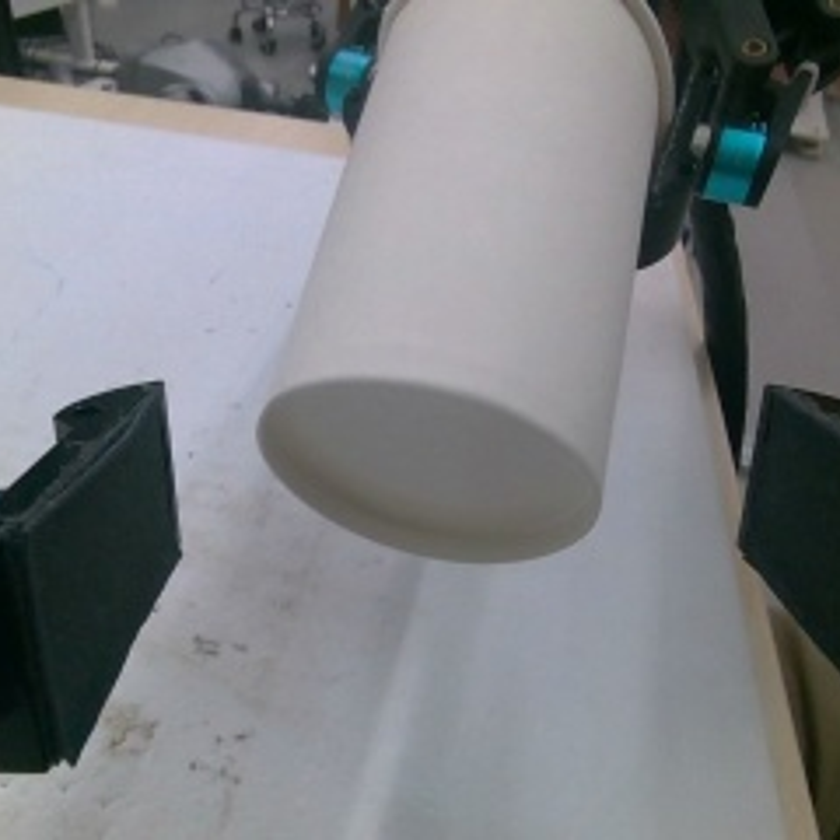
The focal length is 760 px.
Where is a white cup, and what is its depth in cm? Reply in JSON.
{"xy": [435, 425], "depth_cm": 10.9}
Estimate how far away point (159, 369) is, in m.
0.32
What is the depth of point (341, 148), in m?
0.53
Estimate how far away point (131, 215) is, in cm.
42.5
